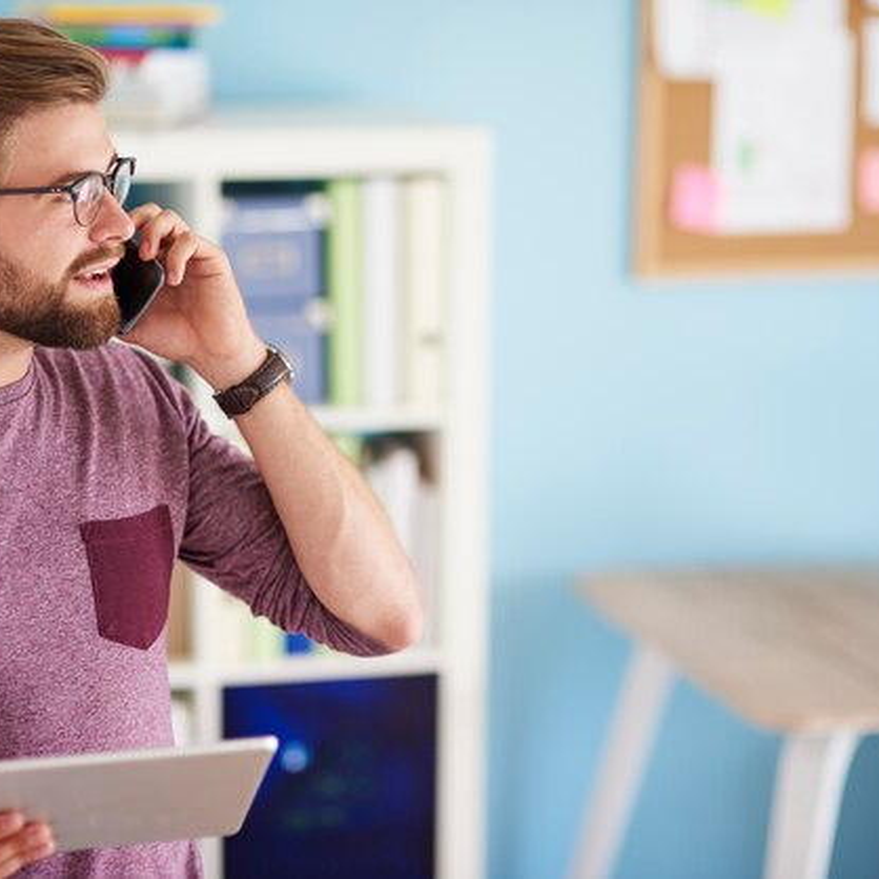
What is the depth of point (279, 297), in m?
2.68
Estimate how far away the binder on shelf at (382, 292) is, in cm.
273.0
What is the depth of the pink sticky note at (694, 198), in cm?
316.2
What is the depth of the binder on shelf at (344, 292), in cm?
272.5
